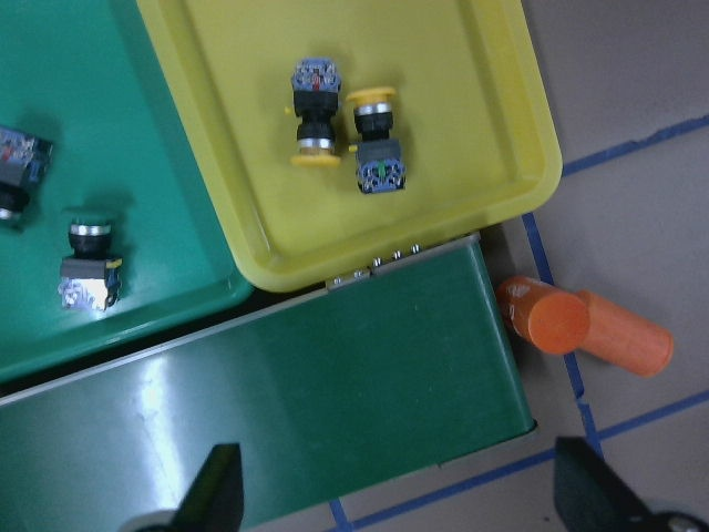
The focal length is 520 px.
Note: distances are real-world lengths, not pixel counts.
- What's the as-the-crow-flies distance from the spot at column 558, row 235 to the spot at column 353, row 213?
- around 17.4 centimetres
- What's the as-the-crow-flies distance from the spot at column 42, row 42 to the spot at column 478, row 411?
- around 42.4 centimetres
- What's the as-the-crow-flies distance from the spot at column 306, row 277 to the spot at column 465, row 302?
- around 12.0 centimetres
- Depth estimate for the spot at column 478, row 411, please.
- around 37.3 centimetres
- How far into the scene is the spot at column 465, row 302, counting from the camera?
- around 36.2 centimetres
